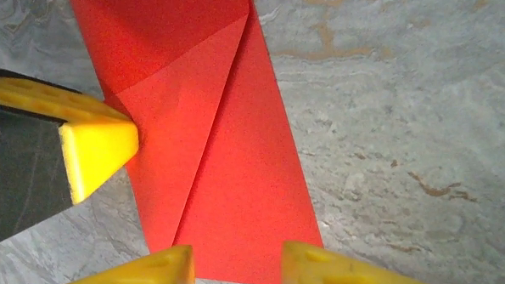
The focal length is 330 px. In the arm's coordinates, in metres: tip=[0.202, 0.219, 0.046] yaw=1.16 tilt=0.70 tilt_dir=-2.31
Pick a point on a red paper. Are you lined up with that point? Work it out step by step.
Red paper: at (162, 3)
Going straight down, the gripper lands at: (294, 216)
Gap right in the picture ≈ -0.060 m
Gap up in the picture ≈ 0.077 m
Picture right, in the arm's axes = (cos(yaw), sin(yaw)) = (cos(1.16), sin(1.16)) = (0.399, 0.917)
Picture up, in the arm's axes = (-sin(yaw), cos(yaw)) = (-0.917, 0.399)
Move = gap right × picture right + gap up × picture up = -0.060 × (0.399, 0.917) + 0.077 × (-0.917, 0.399) = (-0.095, -0.024) m
New position = tip + move = (0.202, 0.219) + (-0.095, -0.024) = (0.107, 0.195) m
Length of the move = √((-0.095)² + (-0.024)²) = 0.098 m
Lined up (within 0.02 m)? 0.098 ≥ 0.02, so no
